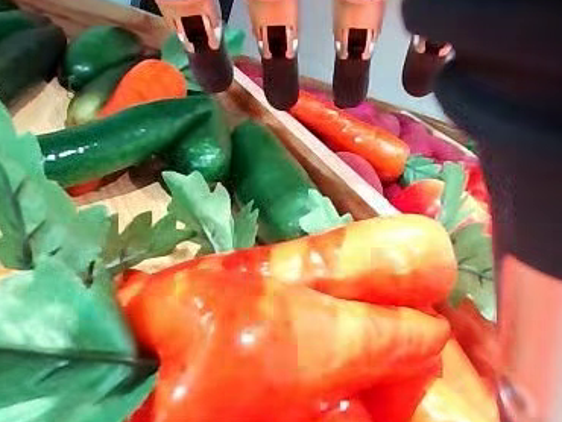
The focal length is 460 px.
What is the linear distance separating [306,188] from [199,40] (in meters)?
0.153

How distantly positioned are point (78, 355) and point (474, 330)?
17.0 cm

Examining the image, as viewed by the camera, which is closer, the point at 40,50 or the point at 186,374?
the point at 186,374

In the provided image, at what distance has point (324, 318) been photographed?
0.131 meters

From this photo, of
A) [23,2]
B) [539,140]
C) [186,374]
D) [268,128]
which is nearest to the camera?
[539,140]

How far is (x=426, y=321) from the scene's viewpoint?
0.169 meters

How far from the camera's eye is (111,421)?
95mm

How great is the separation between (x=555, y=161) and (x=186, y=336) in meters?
0.083

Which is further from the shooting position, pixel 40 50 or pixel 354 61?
pixel 40 50

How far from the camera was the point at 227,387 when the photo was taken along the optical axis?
103 millimetres

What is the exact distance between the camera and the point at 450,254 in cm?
18.9

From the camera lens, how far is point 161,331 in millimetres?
105

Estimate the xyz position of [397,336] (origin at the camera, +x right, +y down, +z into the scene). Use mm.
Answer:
(40, 43, 152)

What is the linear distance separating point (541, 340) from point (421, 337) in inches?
3.97

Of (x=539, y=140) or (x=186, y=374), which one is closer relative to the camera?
(x=539, y=140)

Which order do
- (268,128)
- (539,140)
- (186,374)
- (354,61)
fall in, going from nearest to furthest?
(539,140), (186,374), (354,61), (268,128)

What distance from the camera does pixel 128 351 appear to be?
102 millimetres

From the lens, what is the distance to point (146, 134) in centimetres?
30.0

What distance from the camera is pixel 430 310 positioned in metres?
0.188

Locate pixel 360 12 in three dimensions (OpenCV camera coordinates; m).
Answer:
(0.026, -0.063, 0.144)

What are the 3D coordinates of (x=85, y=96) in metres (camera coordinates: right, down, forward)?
(-0.146, -0.087, 0.366)

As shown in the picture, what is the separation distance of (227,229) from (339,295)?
9.2cm

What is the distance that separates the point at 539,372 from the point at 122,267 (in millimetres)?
180
